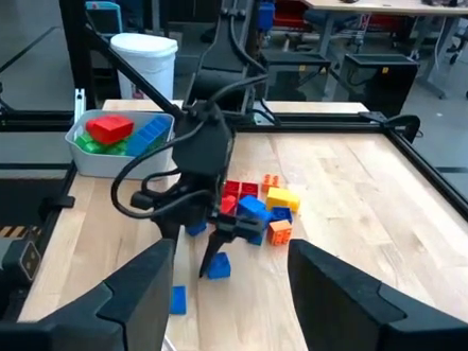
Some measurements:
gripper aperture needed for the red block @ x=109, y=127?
3.4 inches
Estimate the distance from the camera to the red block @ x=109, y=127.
25.9 inches
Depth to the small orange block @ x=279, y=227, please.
21.4 inches
